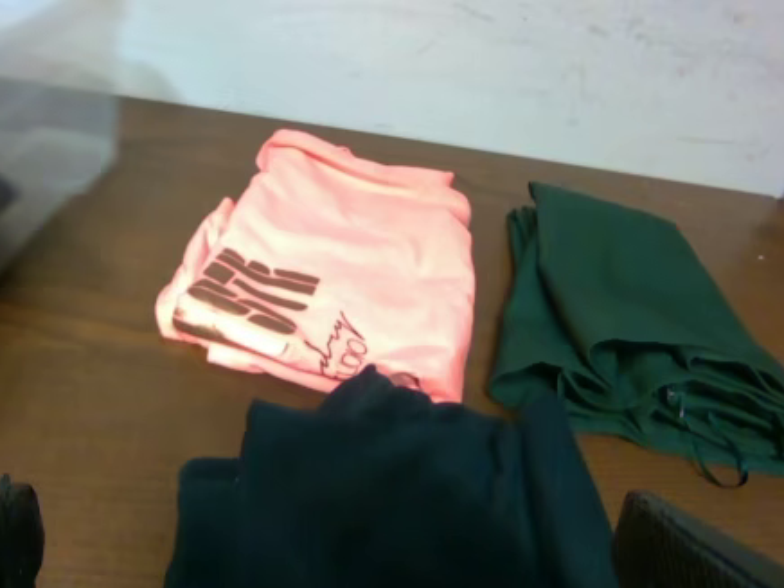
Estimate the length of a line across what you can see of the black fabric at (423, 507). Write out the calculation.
Physical size ~ 17.6 cm
Edges: (180, 507), (601, 507)
Size in pixels = 601 - 180 = 421 px
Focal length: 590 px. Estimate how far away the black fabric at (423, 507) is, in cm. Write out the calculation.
Depth = focal length * physical size / size in pixels = 590 * 17.6 / 421 = 24.7 cm
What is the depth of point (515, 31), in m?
0.538
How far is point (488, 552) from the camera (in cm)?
23.9
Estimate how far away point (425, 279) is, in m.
0.376
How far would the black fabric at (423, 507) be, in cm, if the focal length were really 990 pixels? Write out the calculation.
Depth = focal length * physical size / size in pixels = 990 * 17.6 / 421 = 41.4 cm
